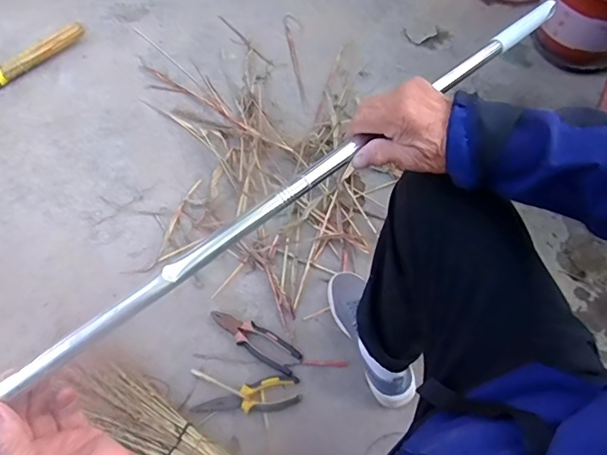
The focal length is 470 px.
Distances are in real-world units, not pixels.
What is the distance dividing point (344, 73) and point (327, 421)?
0.89m

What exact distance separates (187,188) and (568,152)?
0.84m

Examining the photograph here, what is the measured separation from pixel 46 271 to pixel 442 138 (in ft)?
2.92

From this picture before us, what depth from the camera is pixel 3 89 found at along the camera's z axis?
49.06 inches

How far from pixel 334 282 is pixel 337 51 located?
71.8 centimetres

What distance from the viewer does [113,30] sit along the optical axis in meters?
1.36

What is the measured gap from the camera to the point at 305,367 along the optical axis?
89.8cm

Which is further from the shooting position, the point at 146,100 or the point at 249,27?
the point at 249,27

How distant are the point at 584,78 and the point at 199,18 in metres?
1.13

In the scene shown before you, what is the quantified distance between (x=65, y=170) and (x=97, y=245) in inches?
9.06

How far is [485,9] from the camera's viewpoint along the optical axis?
1.51 metres

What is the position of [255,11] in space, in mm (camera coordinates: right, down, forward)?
(-146, -655, 1429)

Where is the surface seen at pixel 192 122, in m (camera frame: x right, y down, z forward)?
(-0.278, -0.263, 1.181)

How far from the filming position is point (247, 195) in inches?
42.00

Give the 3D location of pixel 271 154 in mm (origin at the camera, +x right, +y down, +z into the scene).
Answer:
(-76, -174, 1124)

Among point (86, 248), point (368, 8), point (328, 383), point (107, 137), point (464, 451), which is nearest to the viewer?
point (464, 451)

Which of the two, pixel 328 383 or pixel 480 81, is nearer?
pixel 328 383

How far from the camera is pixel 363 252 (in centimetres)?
100.7

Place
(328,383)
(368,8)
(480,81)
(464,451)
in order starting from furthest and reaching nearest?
1. (368,8)
2. (480,81)
3. (328,383)
4. (464,451)

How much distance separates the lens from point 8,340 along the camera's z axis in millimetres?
937

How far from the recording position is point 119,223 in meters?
1.05

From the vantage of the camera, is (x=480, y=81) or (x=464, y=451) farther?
(x=480, y=81)

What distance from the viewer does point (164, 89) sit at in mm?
1241
